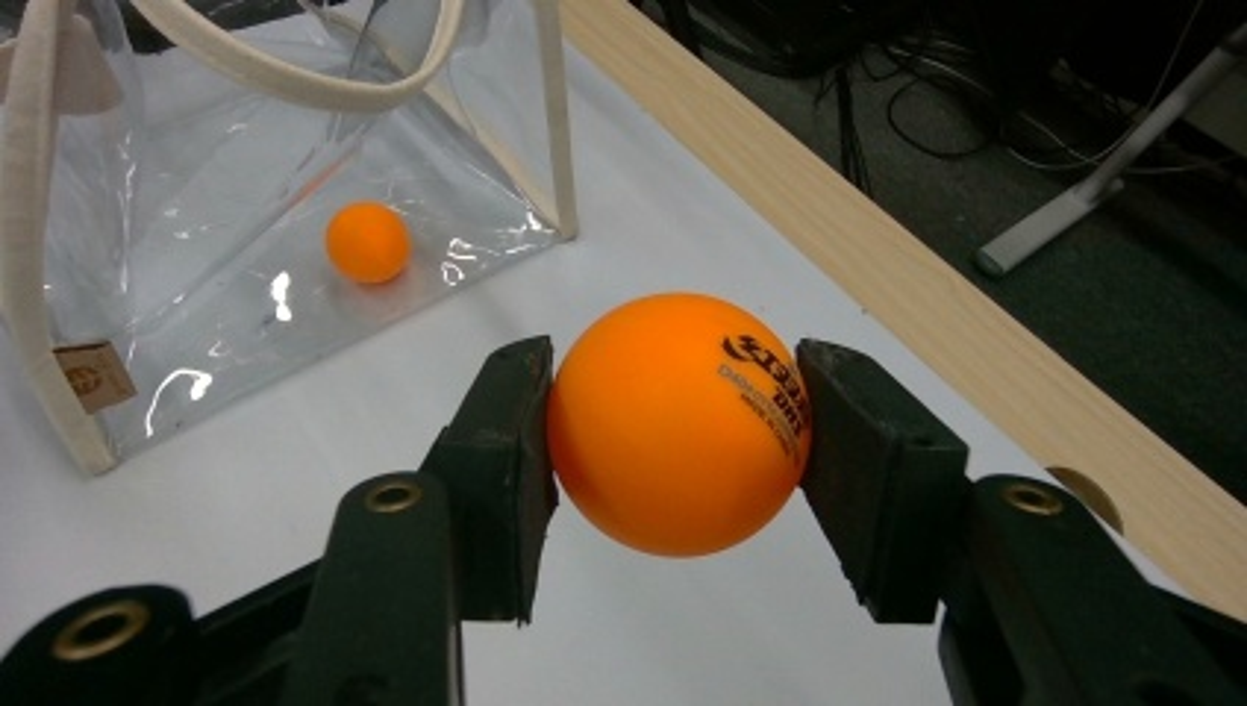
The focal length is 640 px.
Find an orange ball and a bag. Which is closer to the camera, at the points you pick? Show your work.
Orange ball: at (366, 233), depth ≈ 30.5 cm
Bag: at (189, 157), depth ≈ 36.2 cm
Compare the depths: 30.5 < 36.2
Closer: orange ball
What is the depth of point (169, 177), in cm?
35.3
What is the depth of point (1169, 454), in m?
0.352
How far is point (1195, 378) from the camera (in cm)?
119.3
